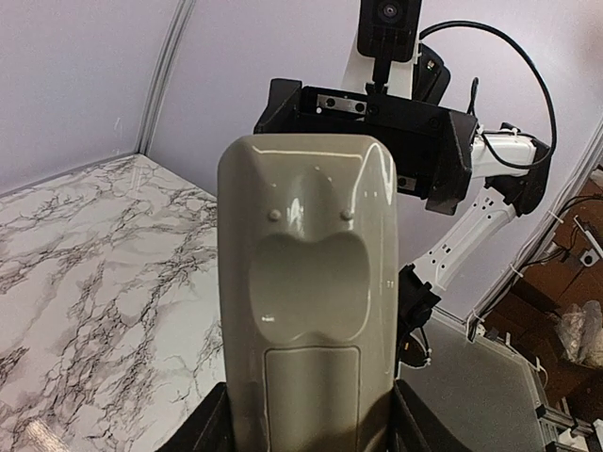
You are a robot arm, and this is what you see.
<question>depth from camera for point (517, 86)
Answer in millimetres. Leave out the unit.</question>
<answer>513</answer>
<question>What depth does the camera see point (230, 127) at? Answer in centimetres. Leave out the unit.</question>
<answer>73.4</answer>
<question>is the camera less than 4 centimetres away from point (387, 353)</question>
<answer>No</answer>
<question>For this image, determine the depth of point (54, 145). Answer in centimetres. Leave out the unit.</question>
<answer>51.7</answer>
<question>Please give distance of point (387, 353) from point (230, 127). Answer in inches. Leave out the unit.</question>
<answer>29.2</answer>
